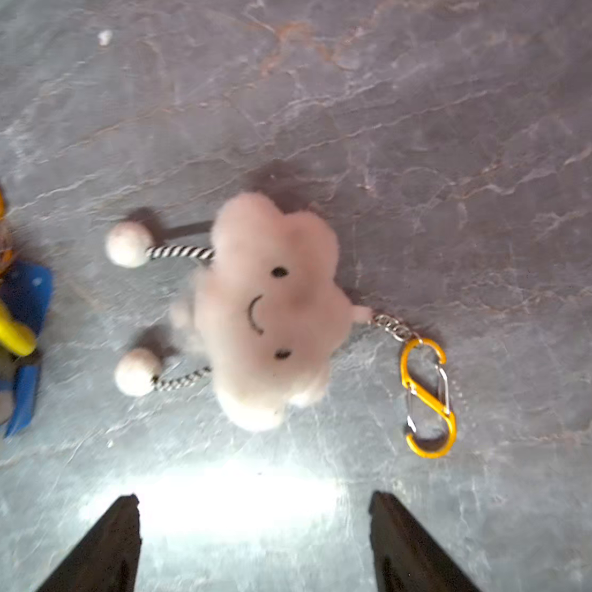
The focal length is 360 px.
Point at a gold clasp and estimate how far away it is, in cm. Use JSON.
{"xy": [411, 386], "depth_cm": 17.8}
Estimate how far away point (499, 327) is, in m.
0.174
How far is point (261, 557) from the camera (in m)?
0.190
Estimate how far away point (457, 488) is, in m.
0.179
